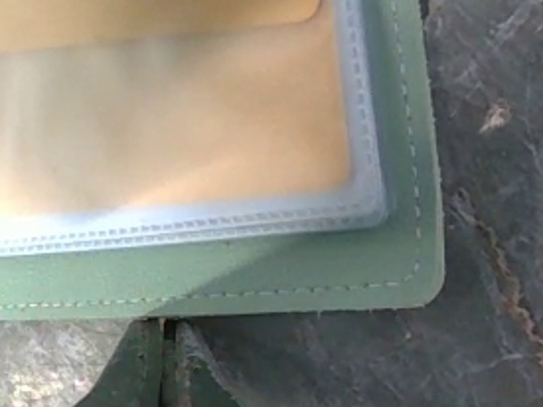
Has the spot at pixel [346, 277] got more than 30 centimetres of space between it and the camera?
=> No
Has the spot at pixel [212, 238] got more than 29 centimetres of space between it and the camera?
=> No
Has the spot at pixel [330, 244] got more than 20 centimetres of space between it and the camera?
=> No
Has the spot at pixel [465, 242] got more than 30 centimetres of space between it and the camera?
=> No
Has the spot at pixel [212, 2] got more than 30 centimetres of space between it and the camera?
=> No
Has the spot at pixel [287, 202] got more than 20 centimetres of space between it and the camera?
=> No
